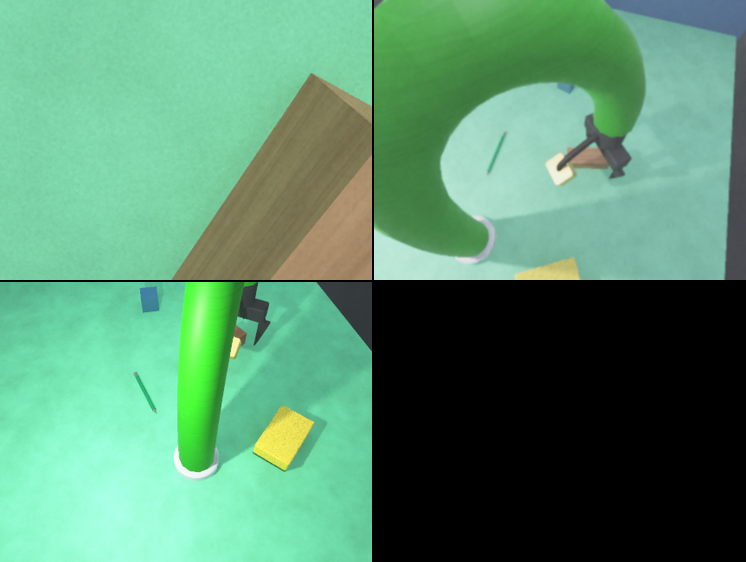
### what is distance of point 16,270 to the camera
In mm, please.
The depth is 112 mm.

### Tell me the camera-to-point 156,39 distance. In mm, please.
I'd say 94 mm.

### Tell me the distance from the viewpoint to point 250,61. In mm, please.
Somewhere near 96 mm.

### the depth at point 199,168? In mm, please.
105 mm from the camera.

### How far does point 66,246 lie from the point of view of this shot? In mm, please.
Roughly 110 mm from the viewpoint.

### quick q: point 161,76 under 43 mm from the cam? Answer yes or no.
No

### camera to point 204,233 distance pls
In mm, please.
I'd say 110 mm.

